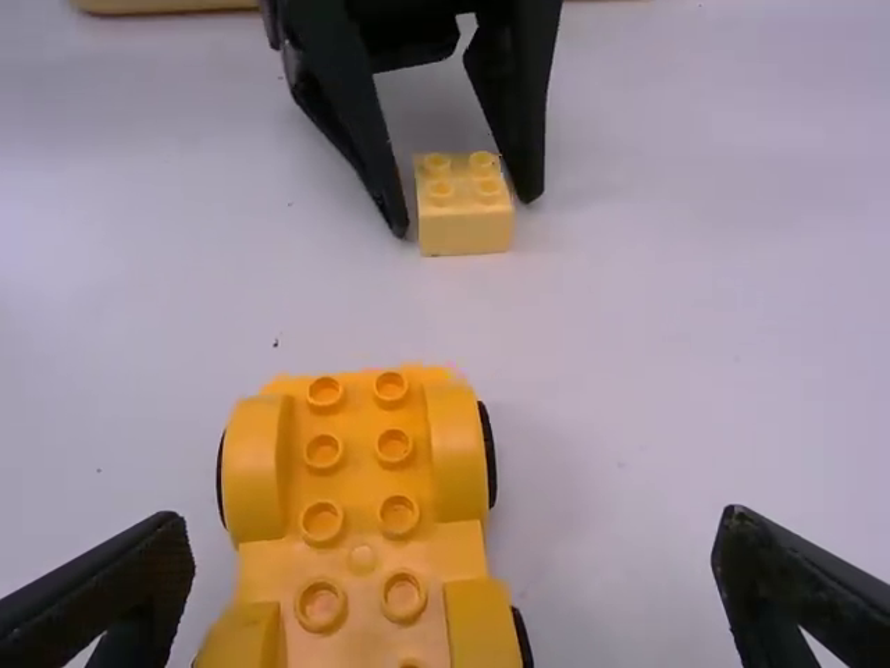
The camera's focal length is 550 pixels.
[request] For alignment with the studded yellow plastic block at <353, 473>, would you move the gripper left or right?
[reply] Left.
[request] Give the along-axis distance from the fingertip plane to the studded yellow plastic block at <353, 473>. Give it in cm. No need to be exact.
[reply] 3 cm.
